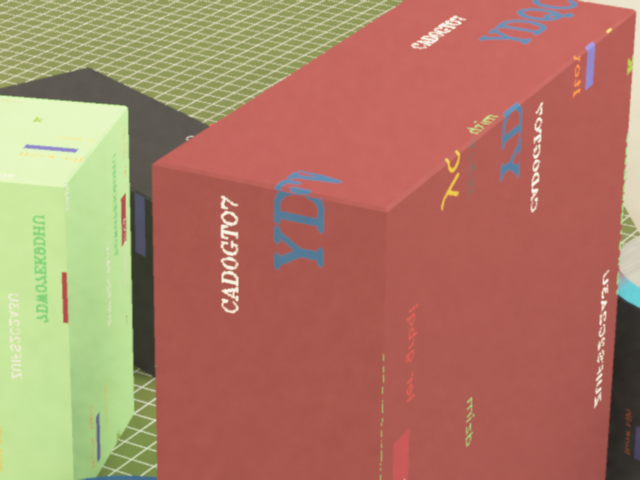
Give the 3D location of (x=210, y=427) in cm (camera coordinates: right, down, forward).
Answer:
(-2.6, 4.4, 57.3)

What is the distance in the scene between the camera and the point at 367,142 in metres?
0.566

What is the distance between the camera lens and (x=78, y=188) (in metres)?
0.807

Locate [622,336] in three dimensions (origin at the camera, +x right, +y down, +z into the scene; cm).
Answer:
(9.5, 3.0, 76.1)

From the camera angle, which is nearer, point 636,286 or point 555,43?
point 555,43

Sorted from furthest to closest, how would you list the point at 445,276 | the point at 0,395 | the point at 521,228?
the point at 0,395
the point at 521,228
the point at 445,276

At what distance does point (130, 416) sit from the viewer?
2.963 feet

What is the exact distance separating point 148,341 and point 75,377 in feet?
0.359

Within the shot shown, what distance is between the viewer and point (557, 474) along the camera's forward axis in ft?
2.218

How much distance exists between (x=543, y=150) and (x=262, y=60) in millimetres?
671

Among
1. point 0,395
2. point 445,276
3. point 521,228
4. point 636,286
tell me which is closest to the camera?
point 445,276

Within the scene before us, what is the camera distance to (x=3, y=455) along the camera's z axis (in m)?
0.836

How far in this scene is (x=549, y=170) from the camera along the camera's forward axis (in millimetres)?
621

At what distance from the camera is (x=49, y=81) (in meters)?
1.023

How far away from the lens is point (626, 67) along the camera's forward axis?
0.662 m

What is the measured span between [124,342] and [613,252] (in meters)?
0.255

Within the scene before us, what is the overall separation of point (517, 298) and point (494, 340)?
0.016m

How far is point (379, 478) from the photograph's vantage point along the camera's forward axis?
1.825 ft

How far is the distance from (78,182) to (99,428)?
0.102 m

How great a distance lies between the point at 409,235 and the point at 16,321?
29.7 centimetres

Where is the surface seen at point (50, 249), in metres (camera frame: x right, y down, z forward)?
(-0.089, 0.003, 0.801)

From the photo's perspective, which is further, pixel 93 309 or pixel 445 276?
pixel 93 309
